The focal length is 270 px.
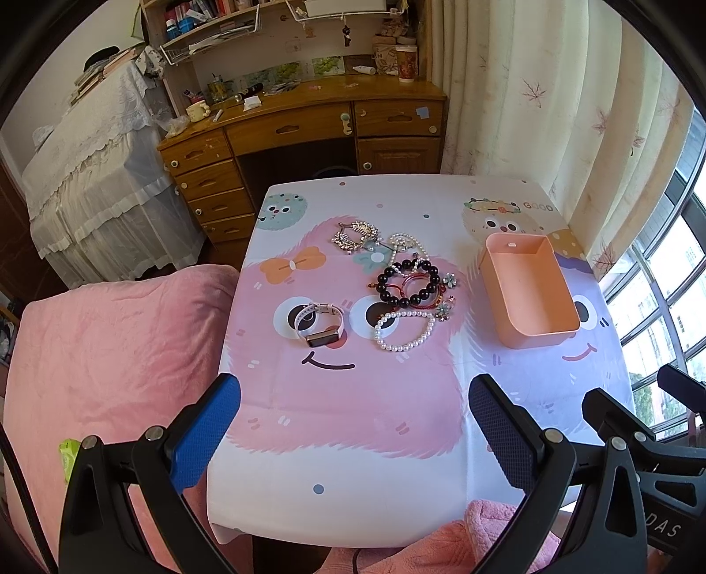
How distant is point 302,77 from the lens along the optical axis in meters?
1.04

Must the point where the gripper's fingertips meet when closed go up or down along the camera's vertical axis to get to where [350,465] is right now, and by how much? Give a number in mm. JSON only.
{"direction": "down", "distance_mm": 159}

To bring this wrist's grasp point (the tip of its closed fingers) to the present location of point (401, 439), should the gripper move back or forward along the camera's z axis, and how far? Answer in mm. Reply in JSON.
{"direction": "forward", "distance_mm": 156}

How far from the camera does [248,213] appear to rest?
3.909 ft

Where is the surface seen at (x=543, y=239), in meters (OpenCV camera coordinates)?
(0.326, -0.103, 0.369)

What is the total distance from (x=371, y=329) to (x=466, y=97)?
2.540ft

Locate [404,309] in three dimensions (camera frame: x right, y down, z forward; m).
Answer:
(0.075, 0.014, 0.377)

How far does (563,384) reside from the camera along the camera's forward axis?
28.5 centimetres

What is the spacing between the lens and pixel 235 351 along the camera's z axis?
36.7 centimetres

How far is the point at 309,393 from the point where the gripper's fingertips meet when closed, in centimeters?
22.0

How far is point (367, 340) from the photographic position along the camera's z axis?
0.36m

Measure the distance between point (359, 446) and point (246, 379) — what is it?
17.7 cm

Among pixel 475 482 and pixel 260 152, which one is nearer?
pixel 475 482

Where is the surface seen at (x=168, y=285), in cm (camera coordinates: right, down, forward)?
(-49.4, -3.7, 61.2)

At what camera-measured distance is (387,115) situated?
81.3cm

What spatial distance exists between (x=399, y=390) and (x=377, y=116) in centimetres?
92.1

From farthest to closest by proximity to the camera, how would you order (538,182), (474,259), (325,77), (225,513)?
(325,77) > (538,182) > (474,259) > (225,513)

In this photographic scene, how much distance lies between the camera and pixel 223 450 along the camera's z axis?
29.1 cm

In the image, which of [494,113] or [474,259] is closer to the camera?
[474,259]

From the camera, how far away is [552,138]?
1.329 feet

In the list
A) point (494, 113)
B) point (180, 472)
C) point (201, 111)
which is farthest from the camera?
point (201, 111)

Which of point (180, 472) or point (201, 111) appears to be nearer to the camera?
point (180, 472)

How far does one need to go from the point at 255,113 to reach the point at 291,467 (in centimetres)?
104.9

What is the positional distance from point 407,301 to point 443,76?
0.95 meters

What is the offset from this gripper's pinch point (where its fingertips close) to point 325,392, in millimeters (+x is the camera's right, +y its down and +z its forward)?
(-32, 82, 195)

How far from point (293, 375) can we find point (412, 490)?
0.690ft

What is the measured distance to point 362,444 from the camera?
0.29 m
